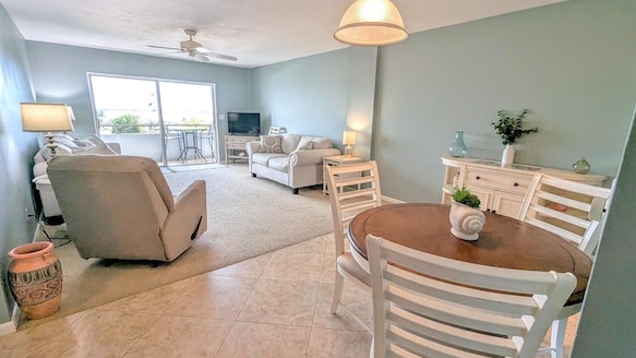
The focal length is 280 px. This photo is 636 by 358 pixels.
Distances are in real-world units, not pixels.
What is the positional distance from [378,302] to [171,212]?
2001 mm

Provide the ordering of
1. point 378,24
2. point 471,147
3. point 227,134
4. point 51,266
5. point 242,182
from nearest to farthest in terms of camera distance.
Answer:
1. point 378,24
2. point 51,266
3. point 471,147
4. point 242,182
5. point 227,134

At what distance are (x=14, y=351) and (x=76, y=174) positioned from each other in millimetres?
1069

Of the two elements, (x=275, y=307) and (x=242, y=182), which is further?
(x=242, y=182)

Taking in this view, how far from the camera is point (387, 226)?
4.56 feet

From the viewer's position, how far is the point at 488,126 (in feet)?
10.5

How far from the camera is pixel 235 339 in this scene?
1.65 metres

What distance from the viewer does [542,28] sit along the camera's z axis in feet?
8.87

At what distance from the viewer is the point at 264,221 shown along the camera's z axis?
3.46m

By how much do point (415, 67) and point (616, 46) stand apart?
76.4 inches

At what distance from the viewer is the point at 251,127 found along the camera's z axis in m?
7.22

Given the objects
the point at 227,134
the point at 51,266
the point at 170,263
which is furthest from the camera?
the point at 227,134

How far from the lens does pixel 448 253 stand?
1.14 m

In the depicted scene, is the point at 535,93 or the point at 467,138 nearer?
the point at 535,93

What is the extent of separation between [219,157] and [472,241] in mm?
7031

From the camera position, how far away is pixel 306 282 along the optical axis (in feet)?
7.34

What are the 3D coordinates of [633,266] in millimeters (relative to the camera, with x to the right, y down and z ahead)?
(497, 138, 435)

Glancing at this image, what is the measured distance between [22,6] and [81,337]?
3.80m

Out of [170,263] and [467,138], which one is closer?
[170,263]

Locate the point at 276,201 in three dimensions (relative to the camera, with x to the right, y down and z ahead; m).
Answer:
(-0.62, 0.34, 4.26)

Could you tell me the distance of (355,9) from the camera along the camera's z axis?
146 centimetres

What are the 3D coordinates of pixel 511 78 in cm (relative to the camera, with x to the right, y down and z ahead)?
(206, -107, 296)

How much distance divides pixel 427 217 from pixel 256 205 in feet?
9.51
